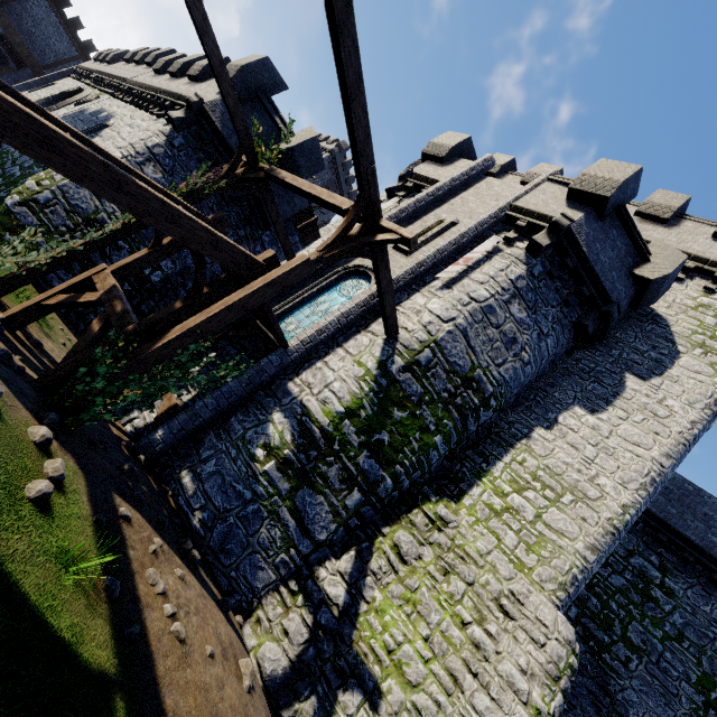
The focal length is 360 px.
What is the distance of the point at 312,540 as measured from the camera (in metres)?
8.70

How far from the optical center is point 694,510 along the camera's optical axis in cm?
1568

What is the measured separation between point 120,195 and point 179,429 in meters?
5.44

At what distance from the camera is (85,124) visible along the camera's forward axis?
675 inches

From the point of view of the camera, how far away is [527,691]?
6832 mm

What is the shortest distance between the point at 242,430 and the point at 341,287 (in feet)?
19.4

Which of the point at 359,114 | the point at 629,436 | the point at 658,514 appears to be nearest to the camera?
the point at 359,114

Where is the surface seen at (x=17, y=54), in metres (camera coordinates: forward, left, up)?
(35.38, 33.66, 30.01)

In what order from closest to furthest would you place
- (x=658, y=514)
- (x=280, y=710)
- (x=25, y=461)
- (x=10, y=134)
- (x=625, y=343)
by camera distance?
(x=25, y=461), (x=10, y=134), (x=280, y=710), (x=625, y=343), (x=658, y=514)

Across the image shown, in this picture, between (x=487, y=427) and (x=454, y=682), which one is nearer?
(x=454, y=682)

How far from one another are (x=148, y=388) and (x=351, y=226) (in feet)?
16.0

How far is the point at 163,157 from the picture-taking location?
44.6 feet

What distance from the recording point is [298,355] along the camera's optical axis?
9.92 meters

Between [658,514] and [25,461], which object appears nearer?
[25,461]

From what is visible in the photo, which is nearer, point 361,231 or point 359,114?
point 359,114

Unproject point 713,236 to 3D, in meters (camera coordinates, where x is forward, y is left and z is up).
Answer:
(14.70, -14.53, 4.98)

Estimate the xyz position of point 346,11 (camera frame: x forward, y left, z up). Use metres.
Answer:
(5.16, 0.17, 4.99)

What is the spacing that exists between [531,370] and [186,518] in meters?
10.4

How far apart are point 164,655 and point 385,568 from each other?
559cm

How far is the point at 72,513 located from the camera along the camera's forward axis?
4449 millimetres

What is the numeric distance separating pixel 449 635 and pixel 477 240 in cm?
1135

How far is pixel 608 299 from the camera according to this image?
11.7 m

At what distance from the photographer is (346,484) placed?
29.7 ft
